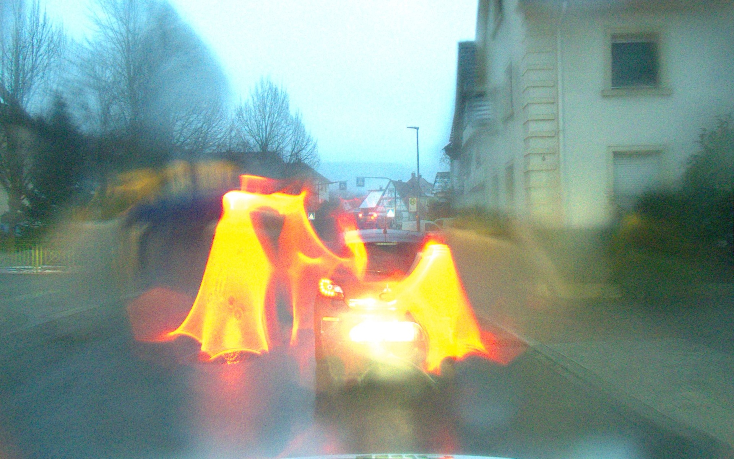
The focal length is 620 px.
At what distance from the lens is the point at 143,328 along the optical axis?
30.9 feet

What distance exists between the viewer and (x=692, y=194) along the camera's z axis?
491 inches

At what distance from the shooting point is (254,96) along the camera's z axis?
43.9 meters

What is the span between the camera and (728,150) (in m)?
12.2

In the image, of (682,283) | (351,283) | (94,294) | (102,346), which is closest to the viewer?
(351,283)

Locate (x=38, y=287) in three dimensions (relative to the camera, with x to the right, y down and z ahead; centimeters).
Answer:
(-831, 145, 1534)

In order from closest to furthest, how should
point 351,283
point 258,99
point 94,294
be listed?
point 351,283 < point 94,294 < point 258,99

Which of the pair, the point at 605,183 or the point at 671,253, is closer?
the point at 671,253

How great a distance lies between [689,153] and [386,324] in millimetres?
11122

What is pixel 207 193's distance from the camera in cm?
2791

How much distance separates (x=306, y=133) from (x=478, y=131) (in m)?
22.2

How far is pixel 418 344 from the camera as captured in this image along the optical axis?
6258 mm

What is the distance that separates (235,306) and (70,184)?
849 inches

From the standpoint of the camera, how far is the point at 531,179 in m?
14.5

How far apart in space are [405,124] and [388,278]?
4.97ft

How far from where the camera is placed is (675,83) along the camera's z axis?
567 inches

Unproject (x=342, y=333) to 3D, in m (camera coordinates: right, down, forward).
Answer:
(-0.31, 1.05, 6.31)

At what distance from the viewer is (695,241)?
41.7 ft

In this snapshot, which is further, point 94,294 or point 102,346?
point 94,294

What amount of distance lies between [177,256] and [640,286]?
405 inches

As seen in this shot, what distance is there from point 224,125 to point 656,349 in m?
22.1

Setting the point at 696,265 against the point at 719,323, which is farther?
the point at 696,265

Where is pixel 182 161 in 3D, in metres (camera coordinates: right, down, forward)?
(-8.28, -2.64, 26.80)
